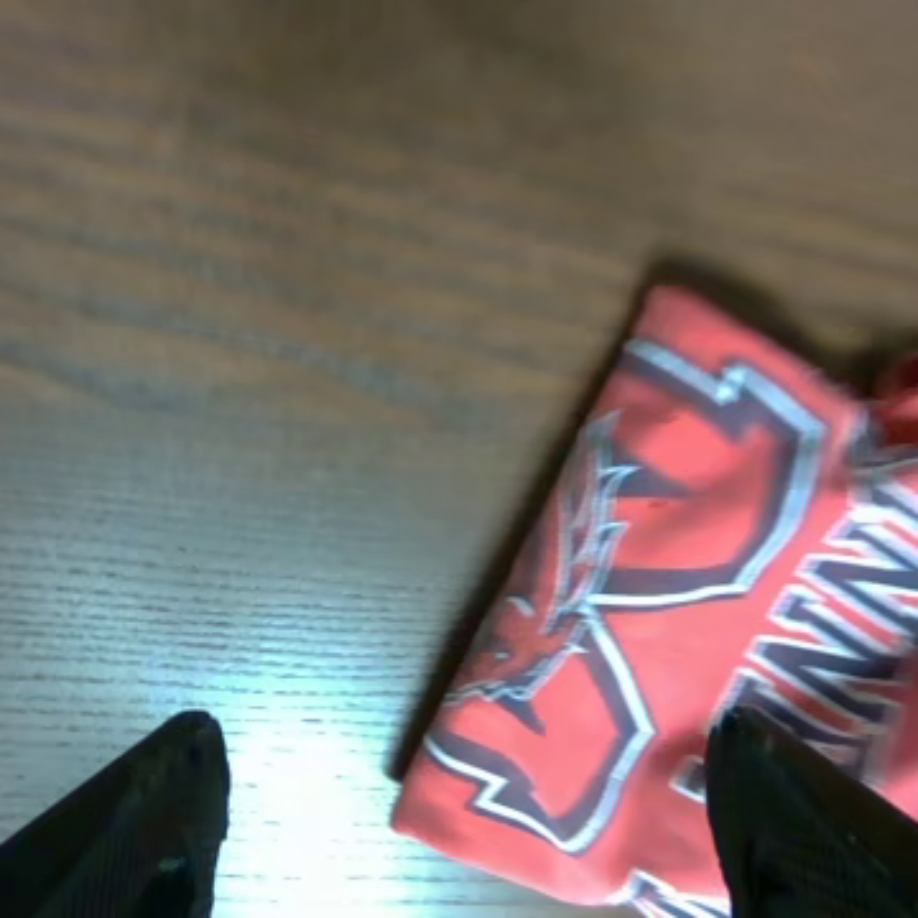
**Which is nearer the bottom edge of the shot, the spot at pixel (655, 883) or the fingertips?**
The spot at pixel (655, 883)

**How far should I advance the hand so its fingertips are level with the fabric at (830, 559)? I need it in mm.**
About 115 mm

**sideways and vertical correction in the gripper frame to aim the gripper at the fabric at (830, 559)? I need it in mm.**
Right by 96 mm, down by 48 mm

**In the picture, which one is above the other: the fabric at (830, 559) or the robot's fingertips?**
The fabric at (830, 559)

